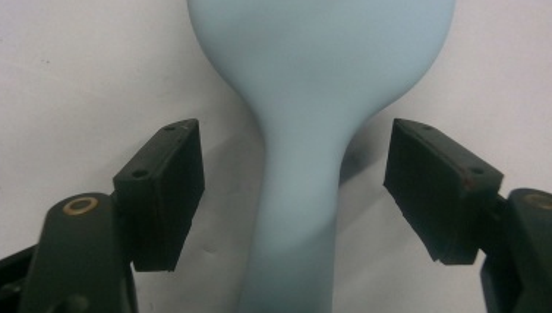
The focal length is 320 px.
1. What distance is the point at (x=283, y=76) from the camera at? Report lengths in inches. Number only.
3.0
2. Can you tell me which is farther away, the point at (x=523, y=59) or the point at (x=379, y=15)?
point at (x=523, y=59)
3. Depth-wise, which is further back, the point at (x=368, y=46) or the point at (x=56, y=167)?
point at (x=56, y=167)
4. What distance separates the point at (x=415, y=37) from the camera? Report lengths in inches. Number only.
3.0
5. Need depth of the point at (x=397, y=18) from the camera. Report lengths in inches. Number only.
2.9
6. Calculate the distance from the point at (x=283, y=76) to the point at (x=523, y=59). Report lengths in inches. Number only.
4.1
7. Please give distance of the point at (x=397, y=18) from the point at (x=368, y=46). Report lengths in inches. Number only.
0.4
